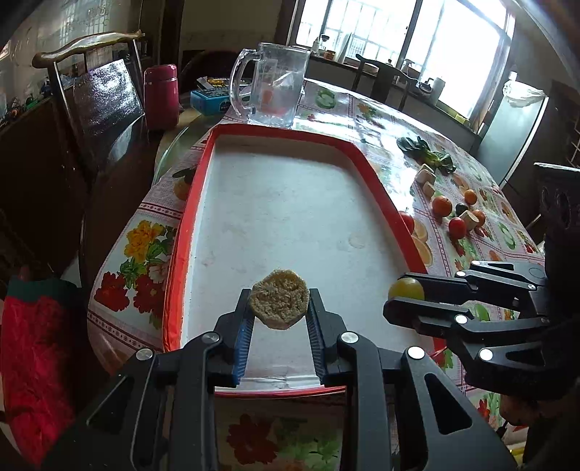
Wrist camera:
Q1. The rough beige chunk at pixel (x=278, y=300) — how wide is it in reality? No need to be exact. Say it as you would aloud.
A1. twenty-seven millimetres

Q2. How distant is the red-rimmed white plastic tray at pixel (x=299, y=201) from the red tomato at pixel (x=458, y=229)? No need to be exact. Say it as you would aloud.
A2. two hundred forty-six millimetres

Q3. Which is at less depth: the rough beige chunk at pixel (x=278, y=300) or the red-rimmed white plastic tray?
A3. the rough beige chunk

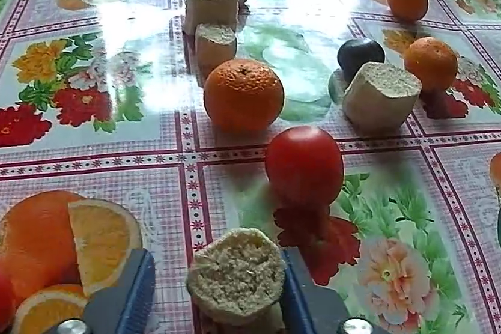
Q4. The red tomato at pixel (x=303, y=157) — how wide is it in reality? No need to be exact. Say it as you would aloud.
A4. thirty-one millimetres

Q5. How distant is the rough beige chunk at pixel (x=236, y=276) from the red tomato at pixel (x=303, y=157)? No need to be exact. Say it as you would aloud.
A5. fifty-six millimetres

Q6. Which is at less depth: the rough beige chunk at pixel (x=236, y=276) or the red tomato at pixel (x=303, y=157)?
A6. the rough beige chunk

